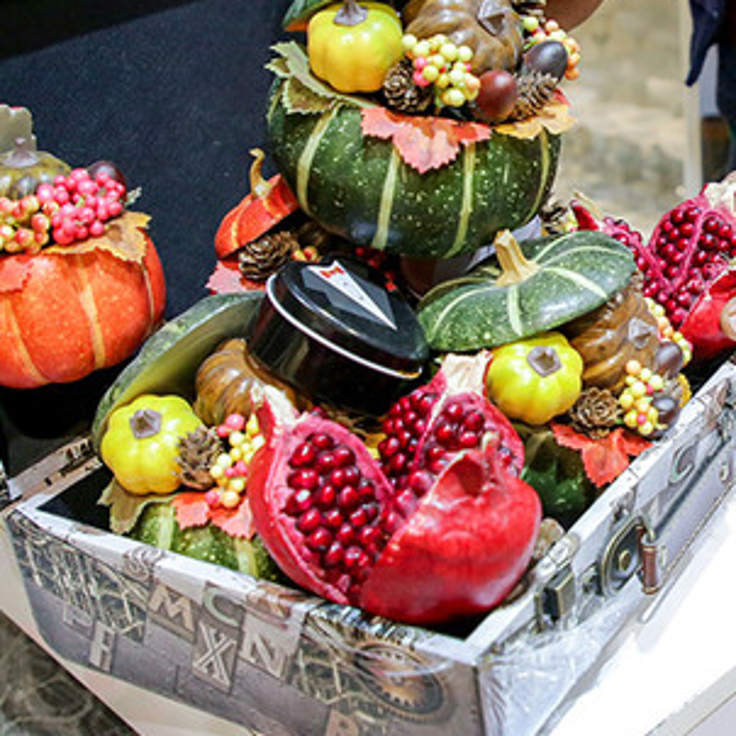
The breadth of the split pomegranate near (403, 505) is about 13.8 cm.
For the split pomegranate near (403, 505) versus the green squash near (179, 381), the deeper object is the green squash.
